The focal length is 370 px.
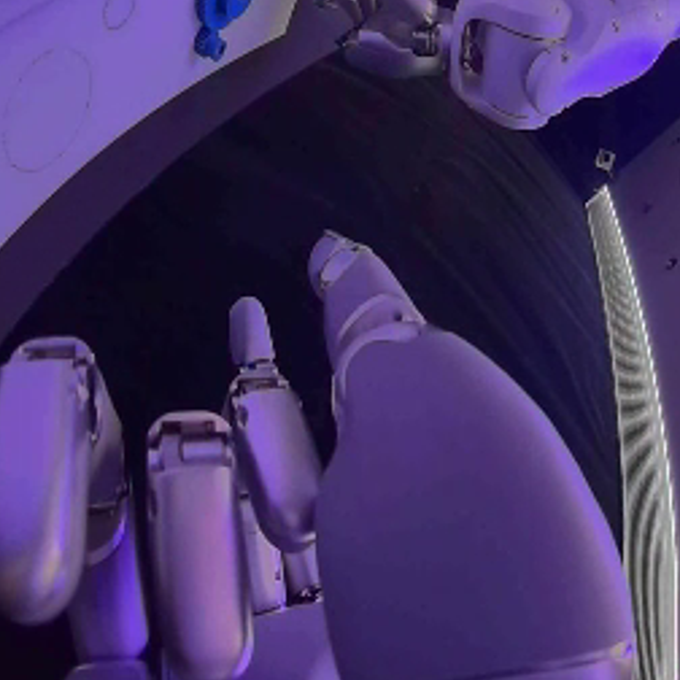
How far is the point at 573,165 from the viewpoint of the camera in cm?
237.7

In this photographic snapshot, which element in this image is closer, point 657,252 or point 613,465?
point 613,465

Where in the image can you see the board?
(9, 68)

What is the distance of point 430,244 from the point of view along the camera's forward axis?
1043mm

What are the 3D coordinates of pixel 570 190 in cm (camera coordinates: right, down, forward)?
(172.8, -94.8, 236.0)

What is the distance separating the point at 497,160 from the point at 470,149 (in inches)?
9.49

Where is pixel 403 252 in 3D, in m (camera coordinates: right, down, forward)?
(0.169, -0.189, 0.958)

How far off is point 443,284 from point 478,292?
16.5 centimetres

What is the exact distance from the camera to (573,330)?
139.6cm

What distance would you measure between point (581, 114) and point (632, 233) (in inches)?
35.08

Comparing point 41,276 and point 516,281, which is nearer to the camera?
point 41,276

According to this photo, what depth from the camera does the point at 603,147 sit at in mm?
2261

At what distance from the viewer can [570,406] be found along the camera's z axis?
1.150m

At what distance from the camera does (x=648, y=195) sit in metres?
1.864

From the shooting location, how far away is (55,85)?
147mm

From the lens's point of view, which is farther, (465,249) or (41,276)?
(465,249)

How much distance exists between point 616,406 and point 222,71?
1813 millimetres

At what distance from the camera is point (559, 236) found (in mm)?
1753
